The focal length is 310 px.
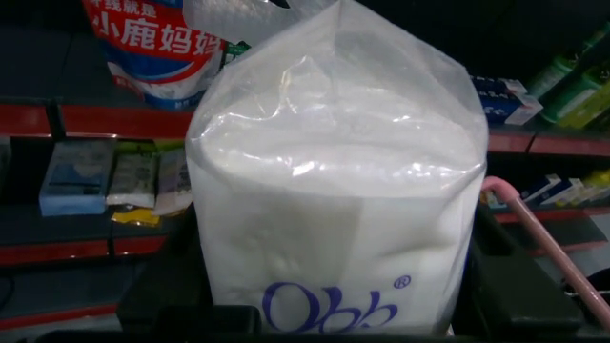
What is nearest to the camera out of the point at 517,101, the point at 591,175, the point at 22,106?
the point at 22,106

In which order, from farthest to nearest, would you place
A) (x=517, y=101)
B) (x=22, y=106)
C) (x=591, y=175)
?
(x=591, y=175) > (x=517, y=101) > (x=22, y=106)

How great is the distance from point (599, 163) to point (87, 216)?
1500mm

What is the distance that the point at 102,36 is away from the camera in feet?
1.10

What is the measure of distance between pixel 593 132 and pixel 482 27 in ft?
1.14

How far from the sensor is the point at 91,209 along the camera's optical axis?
2.212ft

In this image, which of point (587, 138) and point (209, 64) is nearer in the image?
point (209, 64)

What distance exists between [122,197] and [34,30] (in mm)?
360

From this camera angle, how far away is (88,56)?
419 mm

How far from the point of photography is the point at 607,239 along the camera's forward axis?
153.0cm

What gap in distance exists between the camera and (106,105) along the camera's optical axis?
37.9cm

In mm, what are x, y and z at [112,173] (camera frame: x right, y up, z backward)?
(-422, 0, -715)

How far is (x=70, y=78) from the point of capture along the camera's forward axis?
0.39 metres

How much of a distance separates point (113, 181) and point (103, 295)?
46.5 centimetres

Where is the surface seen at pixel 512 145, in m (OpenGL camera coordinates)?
(0.432, 0.058, -0.631)

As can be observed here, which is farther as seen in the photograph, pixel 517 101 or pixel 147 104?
pixel 517 101

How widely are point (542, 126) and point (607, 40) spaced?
0.17 m

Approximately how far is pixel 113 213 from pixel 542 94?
950mm

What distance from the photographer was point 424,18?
0.68 m

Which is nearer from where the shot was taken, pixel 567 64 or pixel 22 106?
pixel 22 106

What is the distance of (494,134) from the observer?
0.61 meters

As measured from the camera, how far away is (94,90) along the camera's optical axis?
387 millimetres

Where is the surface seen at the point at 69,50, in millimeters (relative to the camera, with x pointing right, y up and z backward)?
(-304, 163, -418)
